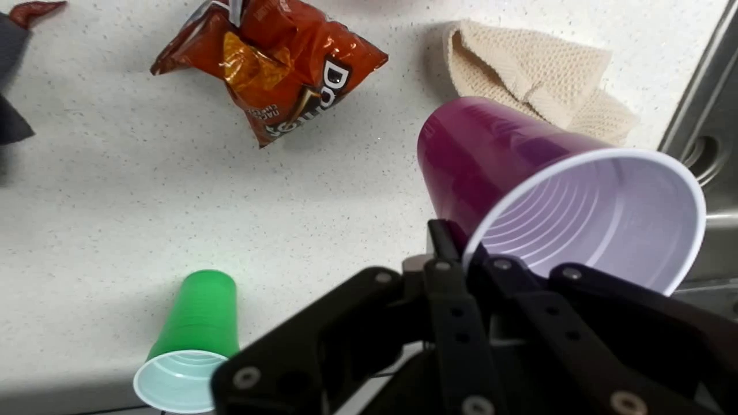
- depth to the purple cup at column 490, row 138: 16 cm
- point column 369, row 284/the red chip bag at column 294, row 64 closer to camera: point column 369, row 284
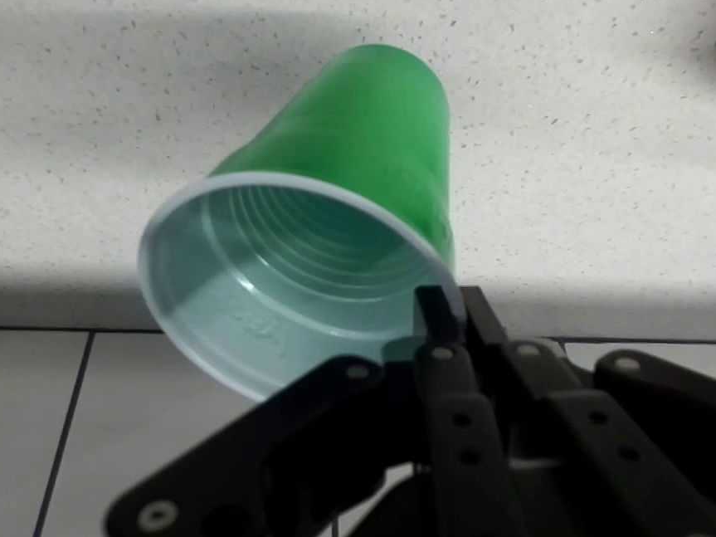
- depth to point column 209, row 14: 30 cm
- the green cup at column 319, row 220/point column 215, row 441 closer to camera: point column 215, row 441
